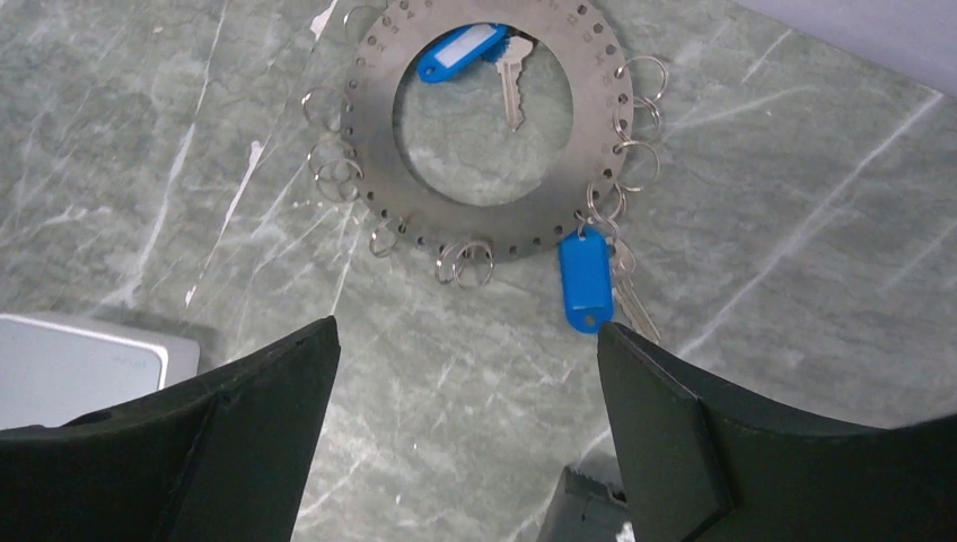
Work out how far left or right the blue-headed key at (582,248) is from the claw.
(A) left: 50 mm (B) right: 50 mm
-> B
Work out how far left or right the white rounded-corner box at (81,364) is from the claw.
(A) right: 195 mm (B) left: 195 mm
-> B
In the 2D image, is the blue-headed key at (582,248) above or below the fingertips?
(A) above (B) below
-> A
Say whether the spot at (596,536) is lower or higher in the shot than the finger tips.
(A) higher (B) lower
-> B
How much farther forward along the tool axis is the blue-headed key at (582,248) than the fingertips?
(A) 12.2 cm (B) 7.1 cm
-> B
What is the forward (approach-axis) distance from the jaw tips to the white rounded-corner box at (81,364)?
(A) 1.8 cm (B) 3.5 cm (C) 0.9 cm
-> B
